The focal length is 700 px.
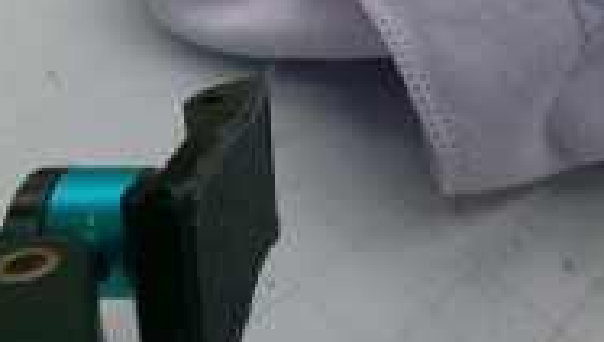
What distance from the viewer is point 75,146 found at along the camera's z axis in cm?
18.3

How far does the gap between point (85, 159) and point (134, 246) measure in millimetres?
112

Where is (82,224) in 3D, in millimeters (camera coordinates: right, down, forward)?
(-23, 5, 80)

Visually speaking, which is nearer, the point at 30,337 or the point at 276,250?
the point at 30,337

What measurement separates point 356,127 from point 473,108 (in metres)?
0.04

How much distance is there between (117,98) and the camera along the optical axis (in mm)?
197

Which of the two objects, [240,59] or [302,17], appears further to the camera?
[240,59]

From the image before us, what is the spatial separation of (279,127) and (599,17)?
0.296 feet

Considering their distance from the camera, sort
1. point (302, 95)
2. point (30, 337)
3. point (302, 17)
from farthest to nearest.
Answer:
point (302, 95), point (302, 17), point (30, 337)

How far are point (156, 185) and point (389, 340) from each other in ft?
0.31

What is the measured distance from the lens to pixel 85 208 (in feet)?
0.27

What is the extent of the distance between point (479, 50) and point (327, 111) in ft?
0.18

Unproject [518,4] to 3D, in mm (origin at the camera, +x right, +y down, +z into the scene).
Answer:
(54, -41, 166)

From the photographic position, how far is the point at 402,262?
17.0 centimetres

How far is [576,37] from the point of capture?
16.8 cm

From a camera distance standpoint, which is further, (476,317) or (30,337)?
(476,317)

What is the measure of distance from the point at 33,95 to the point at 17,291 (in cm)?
13.9

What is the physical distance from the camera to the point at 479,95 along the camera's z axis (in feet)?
0.54

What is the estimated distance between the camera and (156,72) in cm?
20.5

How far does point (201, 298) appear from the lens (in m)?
0.08

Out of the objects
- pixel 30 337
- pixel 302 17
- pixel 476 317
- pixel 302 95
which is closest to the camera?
pixel 30 337

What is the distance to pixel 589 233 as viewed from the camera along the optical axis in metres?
0.18

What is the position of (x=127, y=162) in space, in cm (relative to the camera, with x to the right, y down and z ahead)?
(-4.2, -0.3, 18.2)
